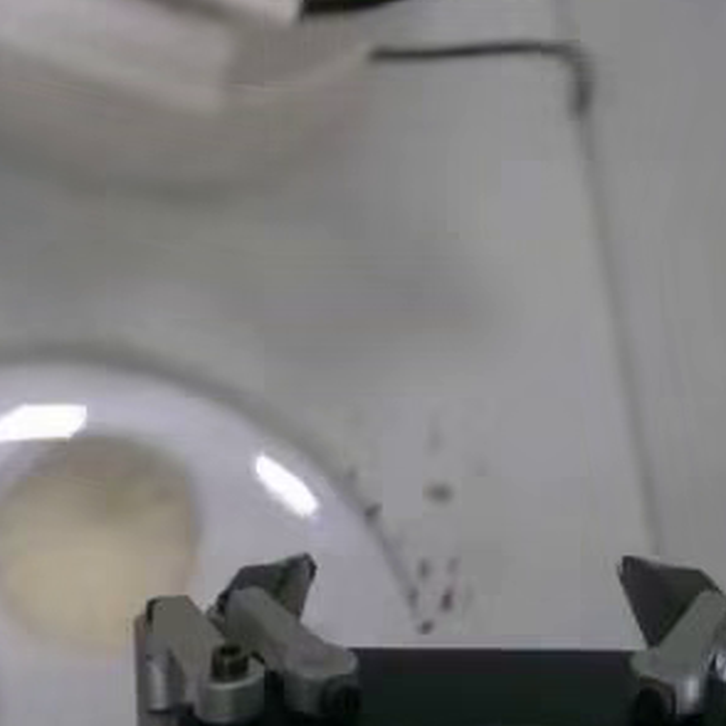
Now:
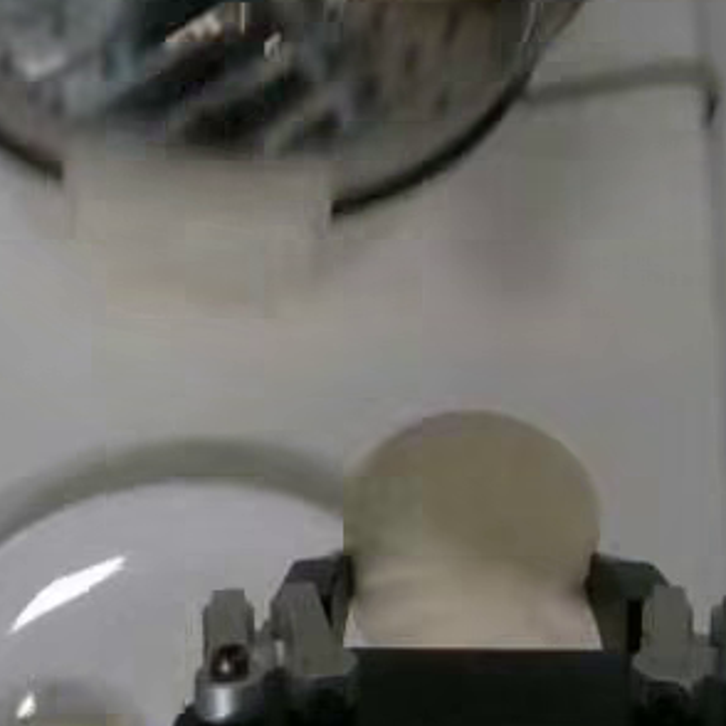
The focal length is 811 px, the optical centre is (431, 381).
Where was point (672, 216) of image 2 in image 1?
[678, 73]
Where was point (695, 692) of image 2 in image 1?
on the gripper
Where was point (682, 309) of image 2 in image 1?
[690, 163]
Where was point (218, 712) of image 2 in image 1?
on the gripper
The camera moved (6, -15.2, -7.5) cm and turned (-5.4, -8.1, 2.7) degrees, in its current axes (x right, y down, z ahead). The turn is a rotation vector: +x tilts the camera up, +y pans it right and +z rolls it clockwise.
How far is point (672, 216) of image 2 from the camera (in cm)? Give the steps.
Same point in image 1: (678, 73)
Lens distortion: small
With the camera's turn undone = (678, 73) rotated by (5.4, 8.1, -2.7) degrees = (806, -54)
Shift in y = -54 − 216 = -270 px
Pixels from centre = -54 − 381 = -435 px
Depth = (focal length × move down − pixels from centre × move ahead) / shift = (811 × (-15.2) − (-435) × (-7.5)) / (-270) = (-12327.2 − 3262.5) / (-270) = -15589.7 / (-270) = 57.7 cm
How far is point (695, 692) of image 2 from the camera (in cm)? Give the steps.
Same point in image 1: it moves with the camera, so can't triangulate
Depth ≈ 14.6 cm
